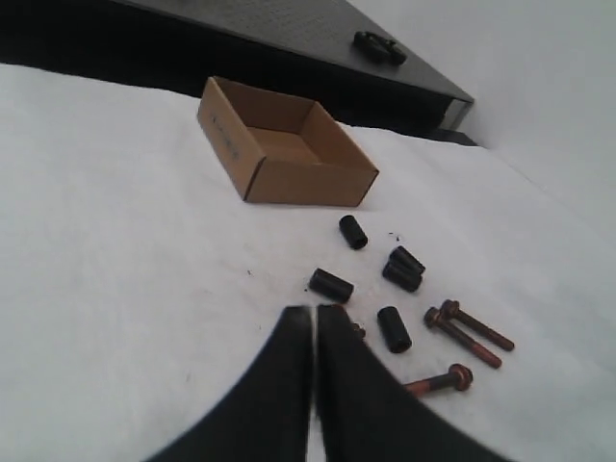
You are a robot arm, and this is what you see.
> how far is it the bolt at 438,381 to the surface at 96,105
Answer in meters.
0.343m
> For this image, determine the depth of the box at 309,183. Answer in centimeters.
40.8cm
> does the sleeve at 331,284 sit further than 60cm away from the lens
no
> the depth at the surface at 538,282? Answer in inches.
18.7in
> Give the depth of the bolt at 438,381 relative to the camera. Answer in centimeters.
31.8cm
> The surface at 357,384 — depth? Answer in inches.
3.2in
